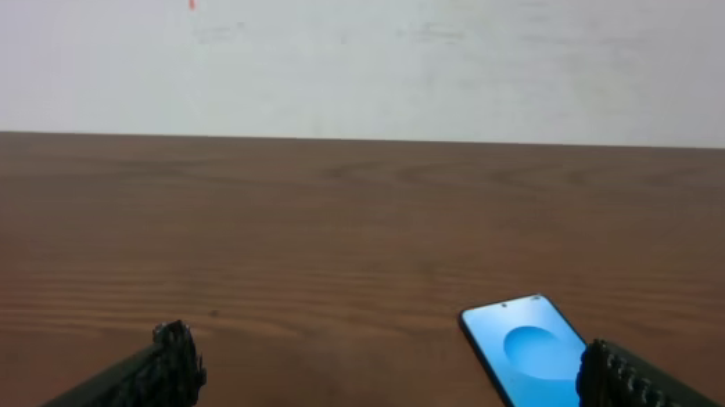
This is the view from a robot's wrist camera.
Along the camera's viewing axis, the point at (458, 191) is 0.505 m out.
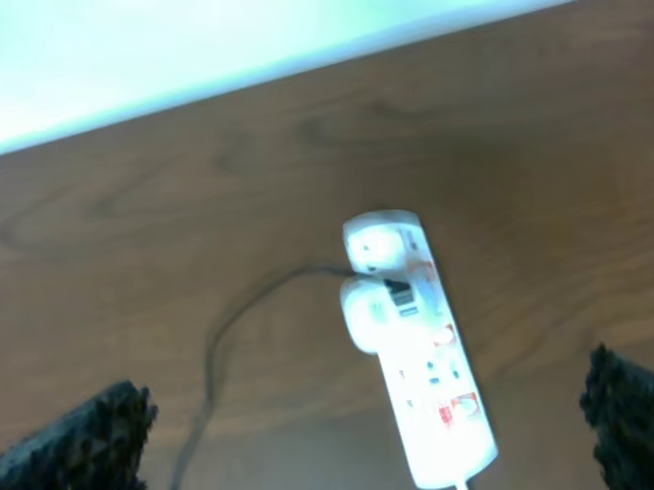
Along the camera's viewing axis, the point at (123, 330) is 0.417 m out.
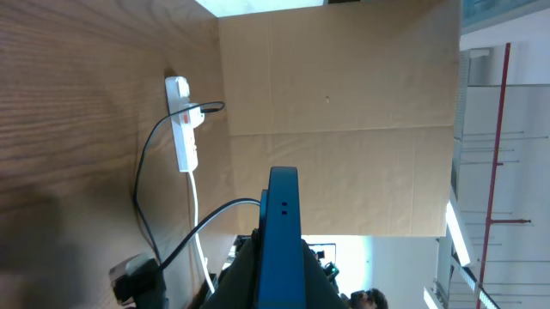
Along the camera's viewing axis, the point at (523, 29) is 1.788 m out.
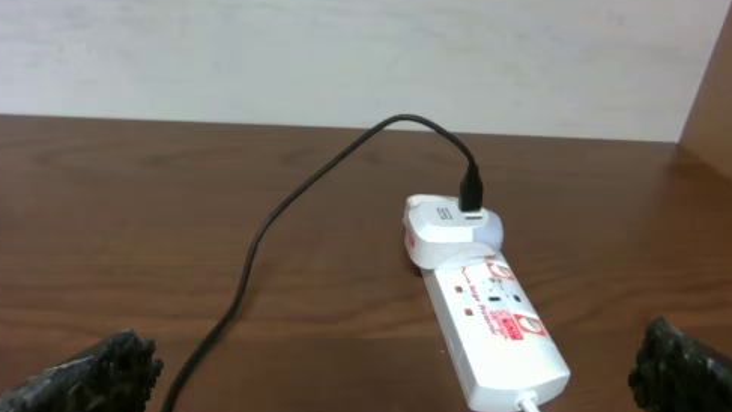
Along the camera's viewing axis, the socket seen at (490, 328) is 0.302 m out.
